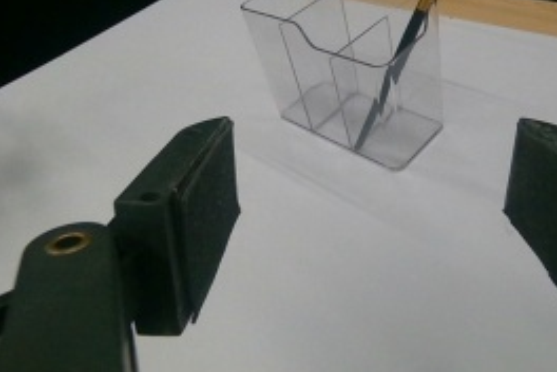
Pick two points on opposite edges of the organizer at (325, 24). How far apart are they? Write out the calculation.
Physical size ≈ 13.2 cm
Opposite edges: (261, 56), (440, 86)
Size in pixels = sqrt((440 - 261)^2 + (86 - 56)^2) = 181 px
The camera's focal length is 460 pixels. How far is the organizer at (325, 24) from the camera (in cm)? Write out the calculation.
Distance from the camera = focal length * physical size / size in pixels = 460 * 13.2 / 181 = 33.5 cm
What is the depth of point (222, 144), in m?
0.094
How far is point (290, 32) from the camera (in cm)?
29.8
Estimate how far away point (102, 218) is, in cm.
33.9
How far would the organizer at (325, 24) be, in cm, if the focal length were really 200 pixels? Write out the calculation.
Distance from the camera = focal length * physical size / size in pixels = 200 * 13.2 / 181 = 14.6 cm
